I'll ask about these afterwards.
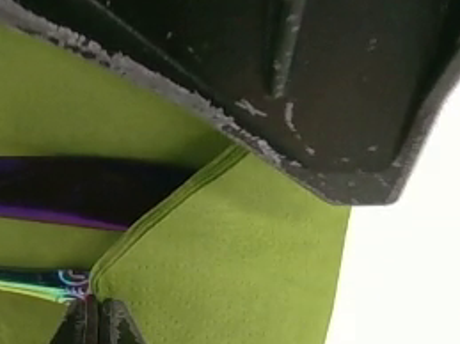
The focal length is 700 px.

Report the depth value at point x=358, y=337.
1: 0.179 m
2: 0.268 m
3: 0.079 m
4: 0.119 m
1
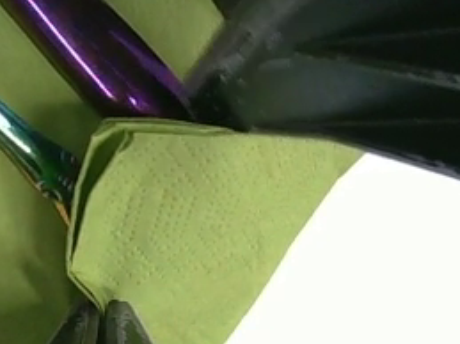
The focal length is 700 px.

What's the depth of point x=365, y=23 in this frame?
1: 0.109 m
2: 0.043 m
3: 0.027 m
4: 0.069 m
1
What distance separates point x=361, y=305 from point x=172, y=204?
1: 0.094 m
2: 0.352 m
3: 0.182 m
1
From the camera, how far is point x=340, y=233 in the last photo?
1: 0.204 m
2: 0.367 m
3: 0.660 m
1
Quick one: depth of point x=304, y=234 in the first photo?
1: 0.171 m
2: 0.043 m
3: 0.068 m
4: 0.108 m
1
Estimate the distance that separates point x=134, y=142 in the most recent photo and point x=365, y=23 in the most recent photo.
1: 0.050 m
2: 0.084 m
1
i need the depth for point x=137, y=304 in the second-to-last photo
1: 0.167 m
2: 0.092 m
1
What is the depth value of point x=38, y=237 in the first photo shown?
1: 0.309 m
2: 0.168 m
2
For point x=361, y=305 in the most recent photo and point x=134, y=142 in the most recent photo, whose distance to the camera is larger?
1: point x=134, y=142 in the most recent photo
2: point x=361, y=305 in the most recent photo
2
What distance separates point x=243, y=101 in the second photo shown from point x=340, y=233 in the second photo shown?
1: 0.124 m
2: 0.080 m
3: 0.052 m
2
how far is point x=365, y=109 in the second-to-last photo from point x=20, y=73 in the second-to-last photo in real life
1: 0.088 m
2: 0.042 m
1
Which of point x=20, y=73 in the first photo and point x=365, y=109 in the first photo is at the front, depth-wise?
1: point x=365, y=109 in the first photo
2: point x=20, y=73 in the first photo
1
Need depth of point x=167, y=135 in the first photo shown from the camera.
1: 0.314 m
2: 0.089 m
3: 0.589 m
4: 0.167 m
4
